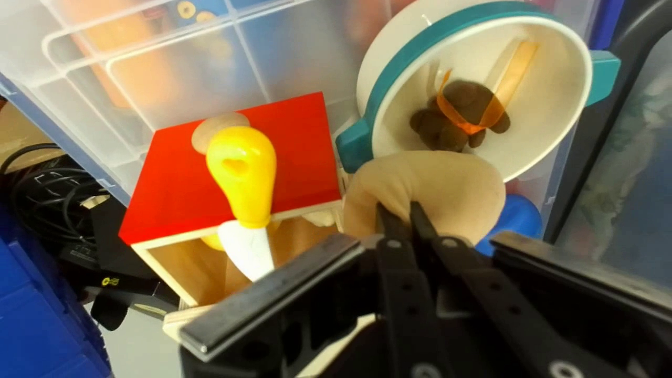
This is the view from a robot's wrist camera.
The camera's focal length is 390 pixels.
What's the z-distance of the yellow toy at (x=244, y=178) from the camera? 15.3 cm.
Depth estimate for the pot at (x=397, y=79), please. 19.1 cm.
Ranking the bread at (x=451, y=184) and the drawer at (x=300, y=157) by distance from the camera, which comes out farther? The drawer.
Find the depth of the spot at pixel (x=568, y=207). 45.9 cm.
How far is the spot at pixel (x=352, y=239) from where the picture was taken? 12.4 cm.
